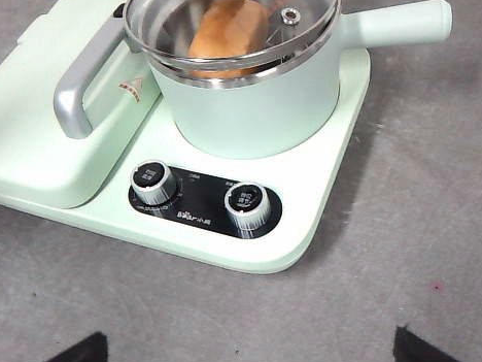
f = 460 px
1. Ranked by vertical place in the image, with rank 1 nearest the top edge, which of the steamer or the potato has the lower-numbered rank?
the potato
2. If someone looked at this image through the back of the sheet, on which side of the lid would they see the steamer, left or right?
left
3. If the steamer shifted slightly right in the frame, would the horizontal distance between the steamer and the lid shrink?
no
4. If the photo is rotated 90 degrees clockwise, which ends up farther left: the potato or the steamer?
the steamer
